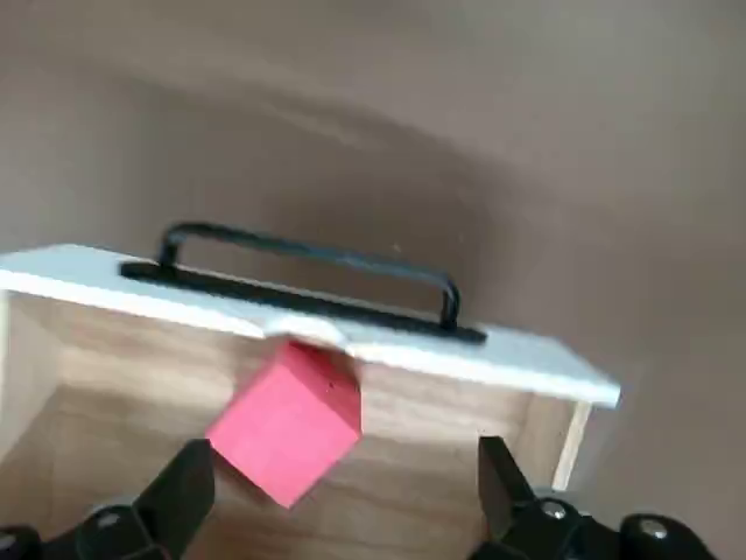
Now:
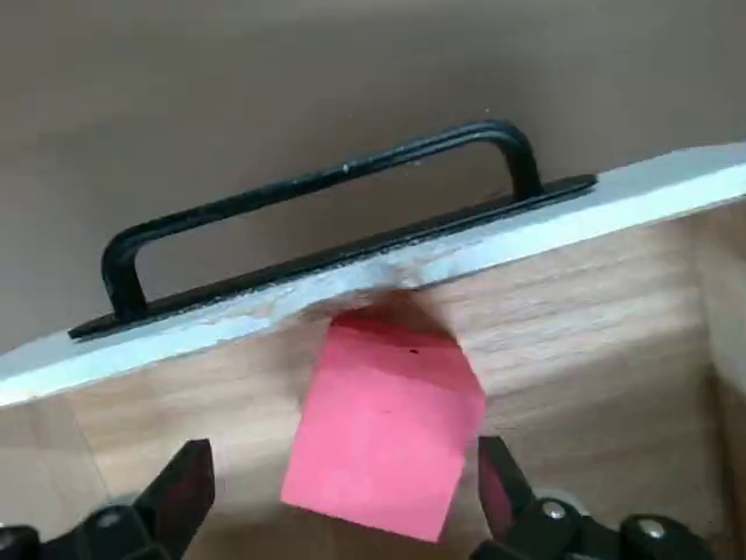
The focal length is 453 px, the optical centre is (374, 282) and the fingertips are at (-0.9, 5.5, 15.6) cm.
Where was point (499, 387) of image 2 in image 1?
[372, 433]
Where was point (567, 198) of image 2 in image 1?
[467, 343]
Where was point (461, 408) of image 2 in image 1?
[343, 434]
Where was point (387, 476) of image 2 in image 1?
[282, 457]
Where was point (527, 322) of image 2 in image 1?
[410, 399]
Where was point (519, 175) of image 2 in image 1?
[444, 316]
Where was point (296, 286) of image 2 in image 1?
[285, 316]
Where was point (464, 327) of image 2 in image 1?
[369, 383]
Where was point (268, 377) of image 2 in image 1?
[226, 354]
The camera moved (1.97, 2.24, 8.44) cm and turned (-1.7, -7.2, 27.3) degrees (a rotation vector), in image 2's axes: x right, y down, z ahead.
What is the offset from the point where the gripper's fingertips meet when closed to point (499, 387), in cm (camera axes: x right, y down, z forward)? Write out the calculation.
In image 1: (372, 433)
Lens distortion: small
With the camera's turn undone = (372, 433) rotated by (1.7, 7.2, -27.3) degrees = (494, 392)
Shift in x = 494 - 499 = -5 px, too small to triangulate
Depth ~ 21.3 cm
Right of the camera = (x - centre x) * depth / focal length = (499 - 374) * 21.3 / 453 = 5.9 cm
Down from the camera = (y - centre y) * depth / focal length = (387 - 282) * 21.3 / 453 = 4.9 cm
Offset = (right, down, depth) - fingertips = (5.9, 4.9, 21.3) - (-0.9, 5.5, 15.6) = (6.8, -0.6, 5.7) cm
Is that point where the fingertips would close? no
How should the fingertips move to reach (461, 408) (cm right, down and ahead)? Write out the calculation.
In image 1: (343, 434)
Lens distortion: small
With the camera's turn undone = (343, 434) rotated by (1.7, 7.2, -27.3) degrees = (468, 405)
Shift in x = 468 - 461 = 7 px, too small to triangulate
Depth ~ 15.0 cm
Right of the camera = (x - centre x) * depth / focal length = (461 - 374) * 15.0 / 453 = 2.9 cm
Down from the camera = (y - centre y) * depth / focal length = (408 - 282) * 15.0 / 453 = 4.2 cm
Offset = (right, down, depth) - fingertips = (2.9, 4.2, 15.0) - (-0.9, 5.5, 15.6) = (3.8, -1.3, -0.6) cm
Is that point where the fingertips would close? maybe
